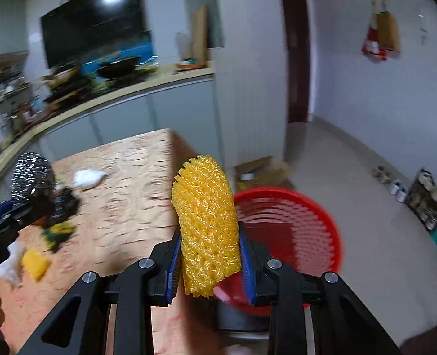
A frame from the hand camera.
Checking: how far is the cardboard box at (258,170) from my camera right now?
43.5 inches.

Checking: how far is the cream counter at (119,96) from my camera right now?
34.7 inches.

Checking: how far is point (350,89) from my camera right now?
55.2 inches.

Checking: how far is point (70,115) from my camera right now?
32.1 inches.

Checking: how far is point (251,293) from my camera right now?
2.5 inches.

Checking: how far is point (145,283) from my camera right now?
2.5 inches.

